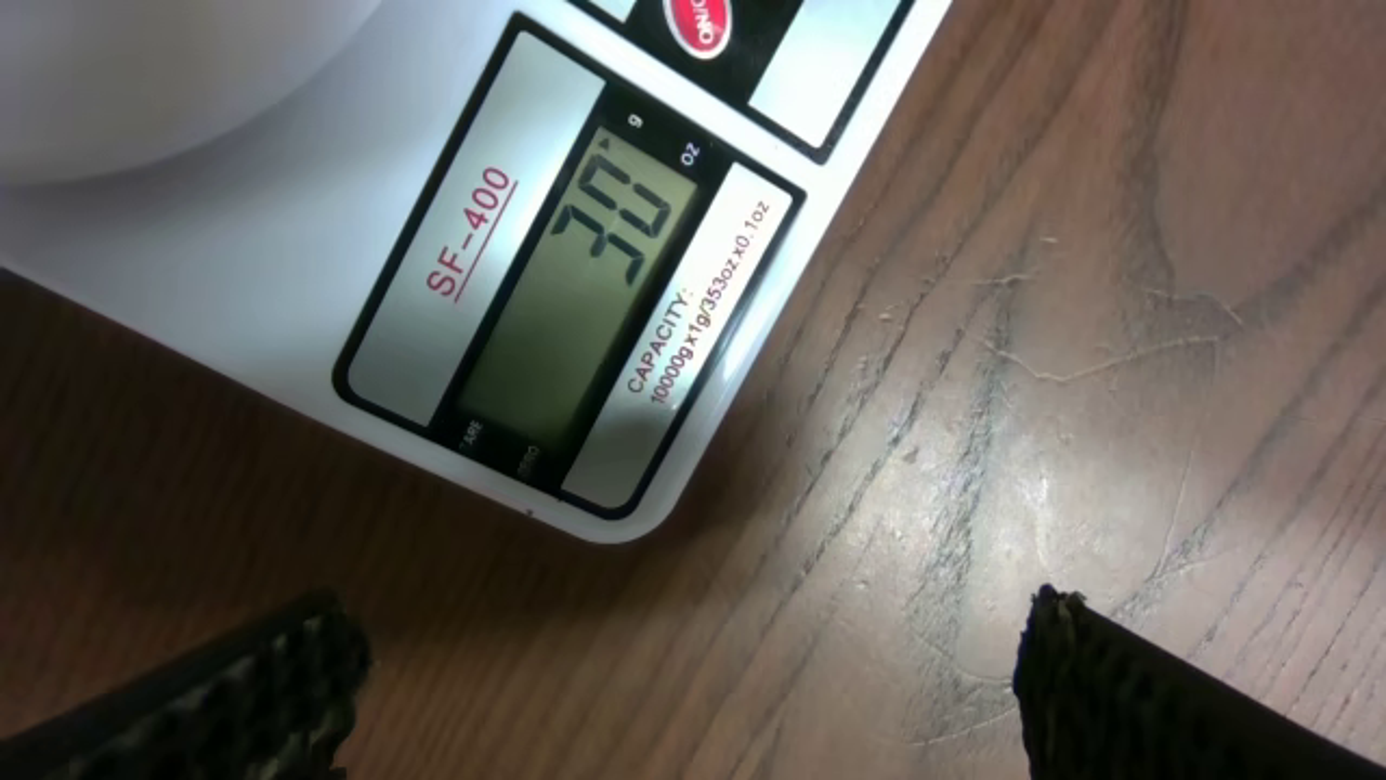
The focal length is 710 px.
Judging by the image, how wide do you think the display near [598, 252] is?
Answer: 1.9 cm
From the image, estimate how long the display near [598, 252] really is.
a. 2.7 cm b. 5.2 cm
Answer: b
